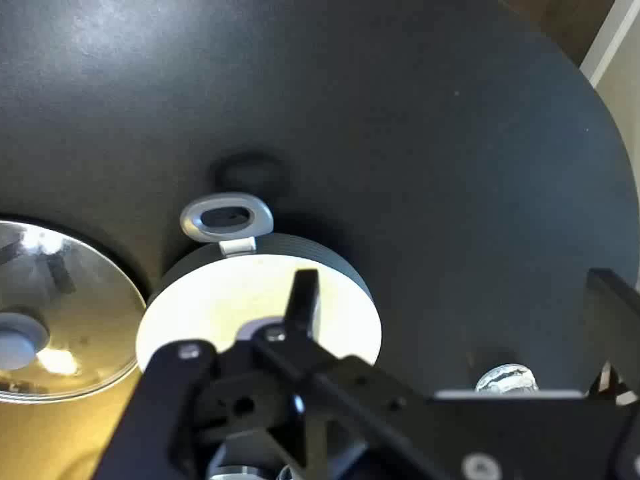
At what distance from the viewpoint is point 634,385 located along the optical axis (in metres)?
0.125

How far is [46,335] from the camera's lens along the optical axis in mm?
558

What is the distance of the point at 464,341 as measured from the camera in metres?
0.689

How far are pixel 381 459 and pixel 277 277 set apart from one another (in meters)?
0.510

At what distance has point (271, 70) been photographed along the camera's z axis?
45.6cm

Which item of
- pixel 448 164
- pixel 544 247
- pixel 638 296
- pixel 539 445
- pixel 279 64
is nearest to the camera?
pixel 539 445

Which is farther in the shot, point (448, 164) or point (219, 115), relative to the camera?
point (448, 164)

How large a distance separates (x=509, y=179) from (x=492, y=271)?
134 mm

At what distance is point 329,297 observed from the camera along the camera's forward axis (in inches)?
22.24

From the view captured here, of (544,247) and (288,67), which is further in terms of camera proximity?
(544,247)

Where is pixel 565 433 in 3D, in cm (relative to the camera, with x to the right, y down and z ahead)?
(4.3, 3.4, 8.3)

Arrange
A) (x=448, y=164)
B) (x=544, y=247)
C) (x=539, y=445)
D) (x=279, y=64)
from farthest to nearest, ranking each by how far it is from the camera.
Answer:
(x=544, y=247) → (x=448, y=164) → (x=279, y=64) → (x=539, y=445)

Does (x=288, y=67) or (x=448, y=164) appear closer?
(x=288, y=67)

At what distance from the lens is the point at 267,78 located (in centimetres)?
46.0

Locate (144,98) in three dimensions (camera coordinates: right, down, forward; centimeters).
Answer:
(-15.8, -12.9, 46.1)

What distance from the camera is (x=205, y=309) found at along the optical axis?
23.63 inches

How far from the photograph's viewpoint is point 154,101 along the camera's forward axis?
0.462 m

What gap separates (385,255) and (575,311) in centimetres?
31.6

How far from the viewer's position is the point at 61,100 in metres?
0.455

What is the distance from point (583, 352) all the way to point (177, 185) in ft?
2.109

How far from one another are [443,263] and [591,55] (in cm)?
110.2

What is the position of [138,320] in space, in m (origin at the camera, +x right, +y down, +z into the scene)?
(-0.213, 0.095, 0.598)

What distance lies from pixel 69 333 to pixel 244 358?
1.845 feet
